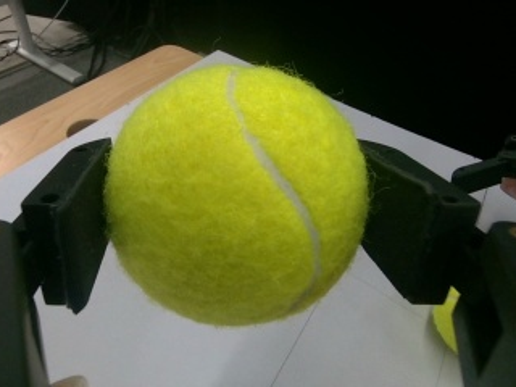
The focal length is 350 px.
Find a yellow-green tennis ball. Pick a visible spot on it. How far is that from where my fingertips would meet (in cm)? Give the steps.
Where the fingertips would meet: at (223, 178), depth ~ 10.8 cm
Yellow-green tennis ball: at (234, 194), depth ~ 7.4 cm
Forward = object depth - fingertip depth = 7.4 - 10.8 = -3.4 cm
Right of the fingertips ~ 0.1 cm
Down from the fingertips ~ 0.5 cm
Straight-line distance = sqrt(forward**2 + right**2 + down**2) = sqrt((-3.4)**2 + 0.1**2 + 0.5**2) = 3.4 cm
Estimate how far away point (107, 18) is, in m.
1.68
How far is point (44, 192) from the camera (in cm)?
7.9
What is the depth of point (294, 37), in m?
1.21
